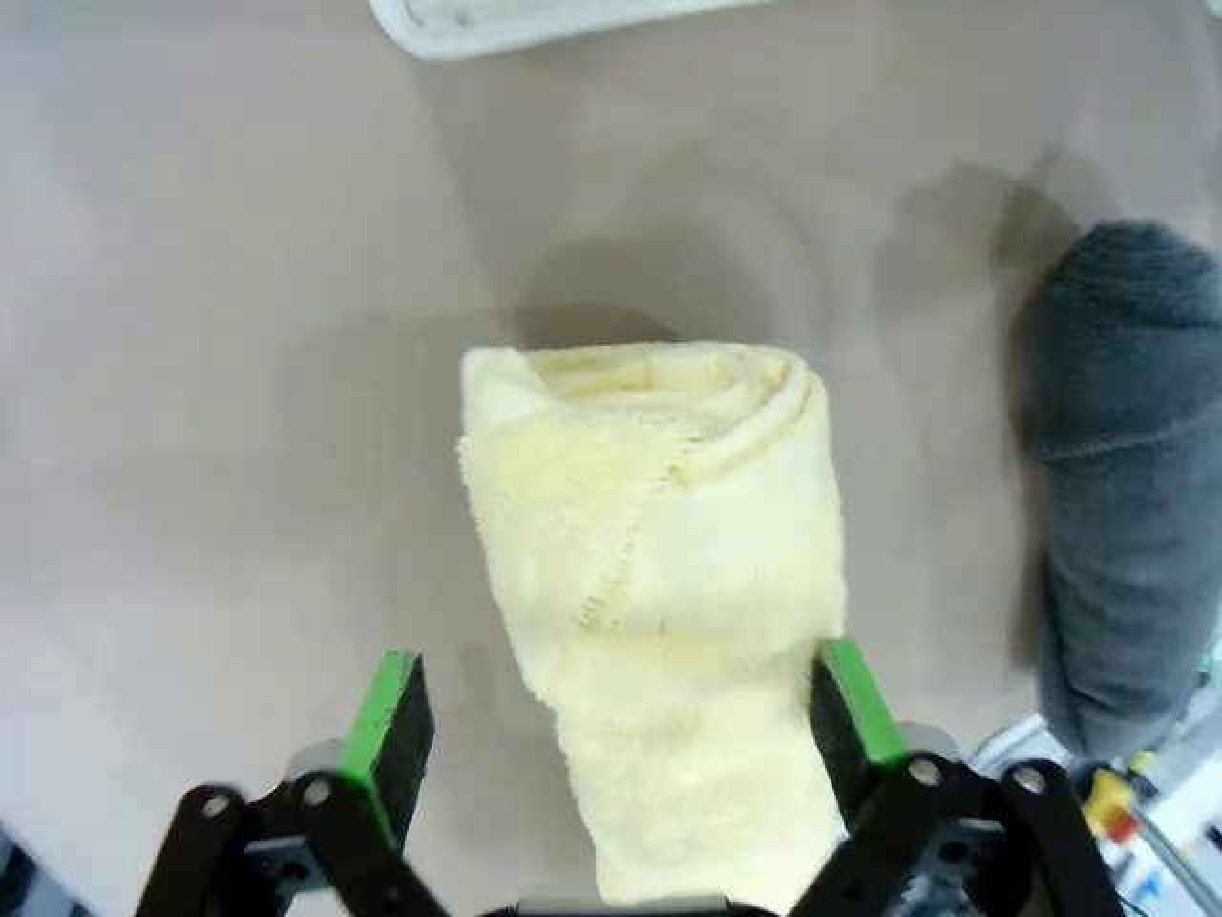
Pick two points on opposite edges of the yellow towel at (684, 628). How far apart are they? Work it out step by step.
Actual size ≈ 7.2 cm
Edges: (509, 635), (843, 623)
Apparent size = √((843 − 509)² + (635 − 623)²) = 334 px
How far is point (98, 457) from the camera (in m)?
0.158
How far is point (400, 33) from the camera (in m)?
0.137
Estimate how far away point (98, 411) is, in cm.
15.4
